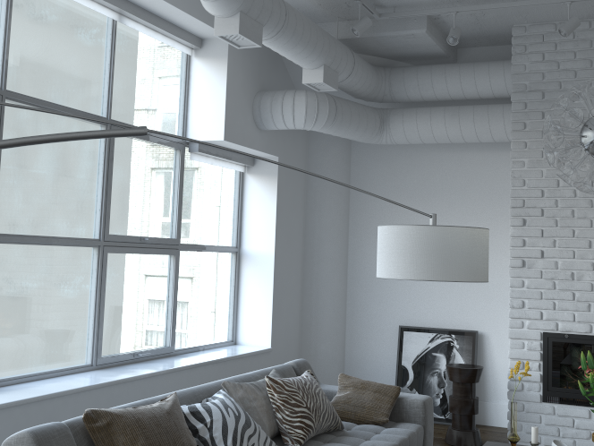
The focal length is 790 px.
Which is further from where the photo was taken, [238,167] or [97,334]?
[238,167]

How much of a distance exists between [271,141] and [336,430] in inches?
110

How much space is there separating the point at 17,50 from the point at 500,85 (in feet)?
59.2

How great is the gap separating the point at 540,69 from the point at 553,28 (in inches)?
13.1

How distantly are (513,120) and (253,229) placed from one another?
7.51 feet

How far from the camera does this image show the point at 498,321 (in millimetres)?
6682

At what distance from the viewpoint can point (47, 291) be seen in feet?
73.7

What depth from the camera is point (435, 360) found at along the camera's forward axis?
6798 millimetres

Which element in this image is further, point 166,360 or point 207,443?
point 166,360

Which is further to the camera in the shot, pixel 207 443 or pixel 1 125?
pixel 1 125

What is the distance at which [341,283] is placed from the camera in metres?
7.18

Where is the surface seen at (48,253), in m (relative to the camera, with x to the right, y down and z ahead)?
(-6.92, 0.83, 22.33)

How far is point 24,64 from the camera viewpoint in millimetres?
21507

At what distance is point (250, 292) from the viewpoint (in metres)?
6.64

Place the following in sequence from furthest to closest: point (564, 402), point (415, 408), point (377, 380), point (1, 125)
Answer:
point (377, 380) → point (564, 402) → point (415, 408) → point (1, 125)

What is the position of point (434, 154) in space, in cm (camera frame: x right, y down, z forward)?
(122, -61, 698)

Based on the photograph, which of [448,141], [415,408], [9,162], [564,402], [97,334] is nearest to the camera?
[415,408]

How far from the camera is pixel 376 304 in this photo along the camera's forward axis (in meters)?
7.13

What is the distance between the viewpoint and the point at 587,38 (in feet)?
19.5

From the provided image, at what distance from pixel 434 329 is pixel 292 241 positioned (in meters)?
1.43

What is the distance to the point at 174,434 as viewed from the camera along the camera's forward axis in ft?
10.7

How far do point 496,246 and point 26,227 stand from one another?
17.3 metres

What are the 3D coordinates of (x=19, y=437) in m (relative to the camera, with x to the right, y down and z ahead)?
(-1.00, 0.77, 2.91)
